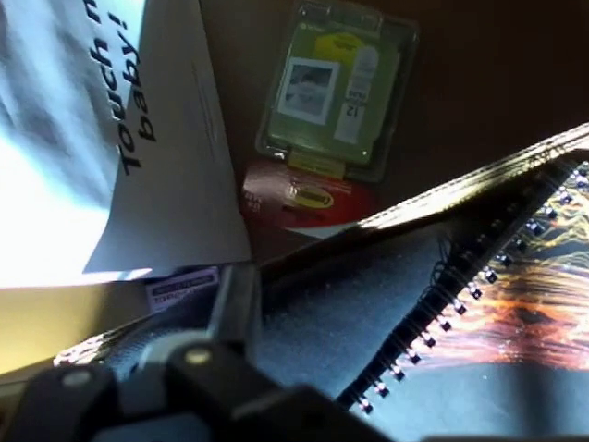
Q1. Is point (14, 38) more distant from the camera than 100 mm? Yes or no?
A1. Yes

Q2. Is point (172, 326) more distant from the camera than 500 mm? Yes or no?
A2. No

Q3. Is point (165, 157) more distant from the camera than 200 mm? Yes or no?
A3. Yes

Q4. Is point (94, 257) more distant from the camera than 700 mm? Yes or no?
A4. No

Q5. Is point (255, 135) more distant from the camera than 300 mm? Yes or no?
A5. Yes

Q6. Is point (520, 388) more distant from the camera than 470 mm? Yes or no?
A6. No

